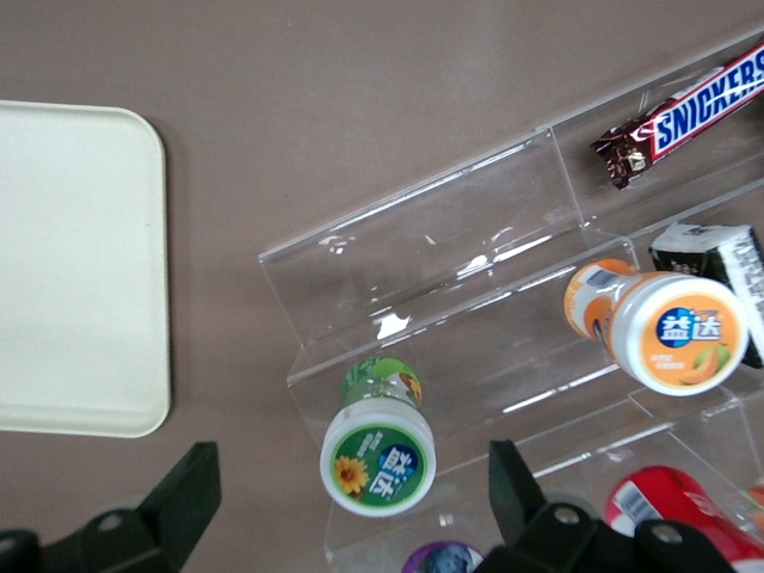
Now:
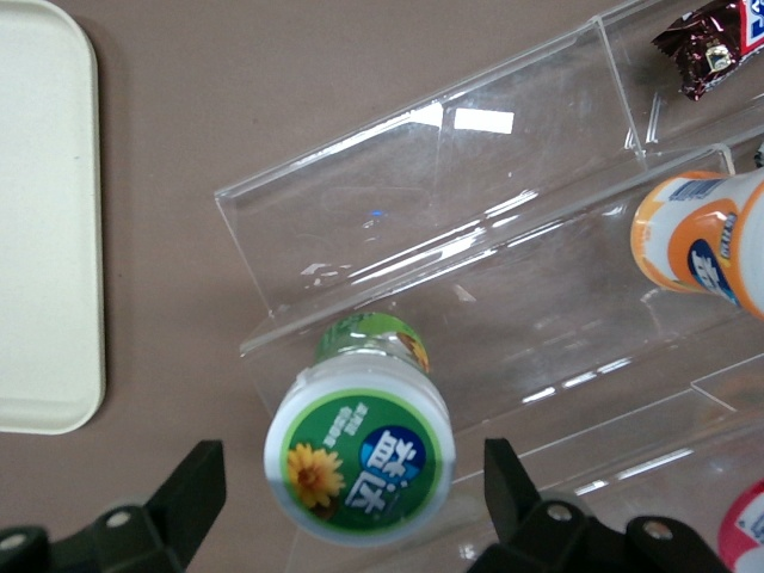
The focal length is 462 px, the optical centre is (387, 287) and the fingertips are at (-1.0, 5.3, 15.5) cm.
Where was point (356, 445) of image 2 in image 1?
[376, 456]
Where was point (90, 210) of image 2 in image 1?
[159, 265]
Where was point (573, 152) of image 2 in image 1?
[533, 223]
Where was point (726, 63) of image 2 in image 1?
[642, 165]
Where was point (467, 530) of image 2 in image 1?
[447, 506]
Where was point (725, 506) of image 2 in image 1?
[611, 487]
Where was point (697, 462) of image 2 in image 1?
[607, 454]
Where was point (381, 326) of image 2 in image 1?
[388, 369]
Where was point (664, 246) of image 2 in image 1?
[581, 316]
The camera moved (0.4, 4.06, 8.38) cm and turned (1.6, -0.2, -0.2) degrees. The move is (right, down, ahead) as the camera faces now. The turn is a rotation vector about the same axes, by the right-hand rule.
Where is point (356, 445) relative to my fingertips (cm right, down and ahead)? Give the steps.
Match in image 1: (376, 456)
Lens distortion: small
With the camera's turn undone = (376, 456) rotated by (-1.6, 0.2, 0.2) degrees = (377, 471)
Parallax in y = 471 − 445 = 26 px
Pixels from centre = 471 − 287 = 184 px
Depth = (focal length × move down − pixels from centre × move ahead) / parallax = (462 × 4.06 − 184 × 8.38) / 26 = (1875.72 − 1541.92) / 26 = 333.8 / 26 = 12.8 cm
Right of the camera = (x − centre x) × depth / focal length = (356 − 387) × 12.8 / 462 = -0.9 cm
Down from the camera = (y − centre y) × depth / focal length = (445 − 287) × 12.8 / 462 = 4.4 cm
Offset = (right, down, depth) − fingertips = (-0.9, 4.4, 12.8) − (-1.0, 5.3, 15.5) = (0.1, -0.9, -2.7) cm
If I closed now, would that point be between the fingertips? maybe
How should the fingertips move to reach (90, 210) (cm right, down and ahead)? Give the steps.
Match in image 1: (159, 265)
Lens distortion: small
With the camera's turn undone = (159, 265) rotated by (-1.6, 0.2, 0.2) degrees = (161, 277)
Parallax in x = 161 − 90 = 71 px
Pixels from centre = 161 − 387 = -226 px
Depth = (focal length × move right − pixels from centre × move ahead) / parallax = (462 × 0.4 − (-226) × 8.38) / 71 = (184.8 − (-1893.88)) / 71 = 2078.68 / 71 = 29.3 cm
Right of the camera ≈ -19.1 cm
Down from the camera ≈ -4.9 cm
Offset = (right, down, depth) − fingertips = (-19.1, -4.9, 29.3) − (-1.0, 5.3, 15.5) = (-18.1, -10.2, 13.8) cm
If I closed now, would that point be between the fingertips? no
